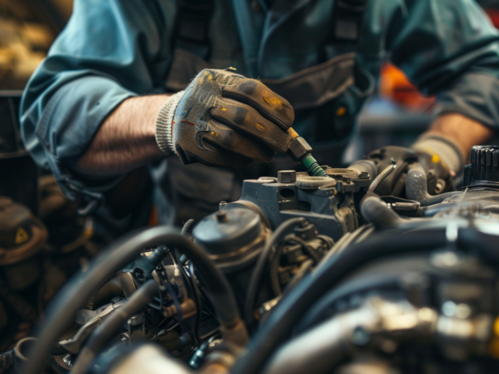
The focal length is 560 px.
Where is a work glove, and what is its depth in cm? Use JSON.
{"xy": [224, 120], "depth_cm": 64.5}
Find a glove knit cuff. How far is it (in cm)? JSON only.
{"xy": [167, 124], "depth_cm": 73.1}
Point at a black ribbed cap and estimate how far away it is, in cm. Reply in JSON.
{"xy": [495, 164], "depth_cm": 56.2}
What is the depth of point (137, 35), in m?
0.930
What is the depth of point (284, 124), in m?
0.648
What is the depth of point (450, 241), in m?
0.360
